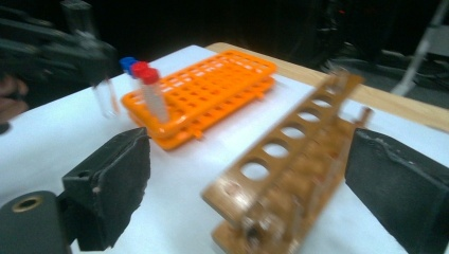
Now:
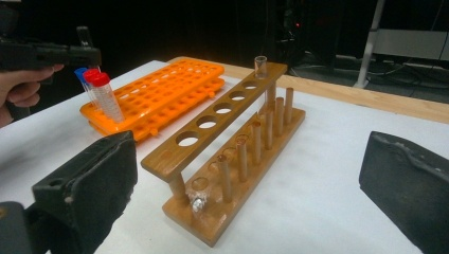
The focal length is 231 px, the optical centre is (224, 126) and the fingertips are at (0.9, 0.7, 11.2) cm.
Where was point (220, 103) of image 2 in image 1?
[289, 122]
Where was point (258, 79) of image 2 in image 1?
[331, 94]
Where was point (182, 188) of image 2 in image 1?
[239, 220]
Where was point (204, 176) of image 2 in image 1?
[260, 202]
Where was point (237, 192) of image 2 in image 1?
[299, 229]
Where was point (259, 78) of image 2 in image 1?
[331, 92]
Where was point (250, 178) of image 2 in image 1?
[312, 213]
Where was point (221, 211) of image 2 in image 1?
[279, 249]
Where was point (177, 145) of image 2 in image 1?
[245, 177]
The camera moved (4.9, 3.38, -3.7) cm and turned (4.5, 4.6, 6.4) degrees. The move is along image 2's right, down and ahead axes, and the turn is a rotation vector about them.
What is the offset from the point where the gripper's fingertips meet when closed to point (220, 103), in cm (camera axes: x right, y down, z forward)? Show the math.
Match in image 1: (289, 122)
Lens distortion: small
With the camera's turn undone = (289, 122) rotated by (-4.5, -4.6, -6.4) degrees = (270, 134)
Parallax in x = 270 - 220 = 50 px
Pixels from centre = 270 - 224 = 46 px
Depth = (focal length * move right - pixels from centre * move ahead) / parallax = (231 * 4.9 - 46 * (-3.7)) / 50 = (1131.9 - (-170.2)) / 50 = 1302.1 / 50 = 26.0 cm
Right of the camera = (x - centre x) * depth / focal length = (220 - 224) * 26.0 / 231 = -0.5 cm
Down from the camera = (y - centre y) * depth / focal length = (103 - 126) * 26.0 / 231 = -2.6 cm
From the fingertips = (right, down, depth) - fingertips = (-0.5, -2.6, 26.0) - (0.9, 0.7, 11.2) = (-1.4, -3.3, 14.8) cm
If I closed now, would that point be between the fingertips? no
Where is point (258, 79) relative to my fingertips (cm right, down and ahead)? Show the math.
Match in image 1: (331, 94)
Lens distortion: small
With the camera's turn undone = (331, 94) rotated by (-4.5, -4.6, -6.4) degrees = (305, 103)
Parallax in x = 305 - 258 = 47 px
Pixels from centre = 305 - 224 = 81 px
Depth = (focal length * move right - pixels from centre * move ahead) / parallax = (231 * 4.9 - 81 * (-3.7)) / 47 = (1131.9 - (-299.7)) / 47 = 1431.6 / 47 = 30.5 cm
Right of the camera = (x - centre x) * depth / focal length = (258 - 224) * 30.5 / 231 = 4.5 cm
Down from the camera = (y - centre y) * depth / focal length = (79 - 126) * 30.5 / 231 = -6.2 cm
From the fingertips = (right, down, depth) - fingertips = (4.5, -6.2, 30.5) - (0.9, 0.7, 11.2) = (3.6, -6.9, 19.3) cm
If I closed now, would that point be between the fingertips? no
